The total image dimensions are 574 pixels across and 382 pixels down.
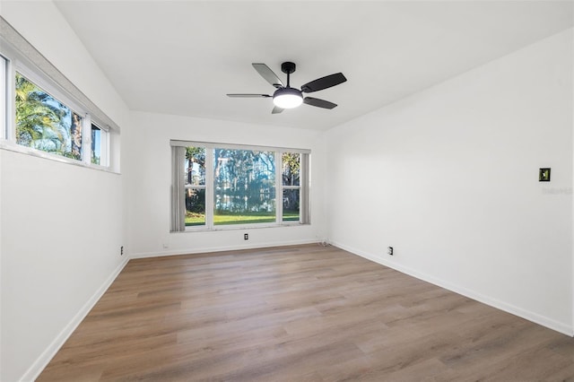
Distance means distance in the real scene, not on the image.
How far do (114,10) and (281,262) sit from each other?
3538mm

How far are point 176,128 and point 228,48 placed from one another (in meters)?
2.53

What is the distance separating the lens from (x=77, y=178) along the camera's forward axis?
7.14ft

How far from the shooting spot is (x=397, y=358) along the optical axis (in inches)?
69.4

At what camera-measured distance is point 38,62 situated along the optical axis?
1617 millimetres

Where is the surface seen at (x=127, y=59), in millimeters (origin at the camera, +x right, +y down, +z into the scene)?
(-1623, -1340, 2521)

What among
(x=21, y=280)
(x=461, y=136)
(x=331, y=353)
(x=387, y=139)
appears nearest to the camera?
(x=21, y=280)

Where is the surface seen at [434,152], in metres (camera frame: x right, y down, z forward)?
(1.89, -0.49, 3.16)

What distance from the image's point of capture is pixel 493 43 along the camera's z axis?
7.39 feet

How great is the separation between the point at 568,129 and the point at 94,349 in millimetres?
4149

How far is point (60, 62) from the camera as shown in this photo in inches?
73.4

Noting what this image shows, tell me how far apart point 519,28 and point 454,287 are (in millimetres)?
2634

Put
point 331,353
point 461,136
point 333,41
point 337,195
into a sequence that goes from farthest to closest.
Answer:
point 337,195 > point 461,136 > point 333,41 > point 331,353

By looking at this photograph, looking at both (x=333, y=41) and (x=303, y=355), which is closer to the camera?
(x=303, y=355)

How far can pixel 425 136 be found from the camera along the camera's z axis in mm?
3273

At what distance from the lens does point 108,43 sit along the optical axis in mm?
2246

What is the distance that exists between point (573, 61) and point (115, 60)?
4161 millimetres

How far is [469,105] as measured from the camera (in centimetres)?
277

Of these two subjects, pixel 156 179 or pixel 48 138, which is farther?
pixel 156 179

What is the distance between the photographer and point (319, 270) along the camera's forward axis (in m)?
3.66

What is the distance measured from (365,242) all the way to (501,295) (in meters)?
2.01

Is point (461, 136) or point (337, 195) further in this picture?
point (337, 195)

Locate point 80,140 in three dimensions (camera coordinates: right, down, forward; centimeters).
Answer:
(-208, -51, 249)
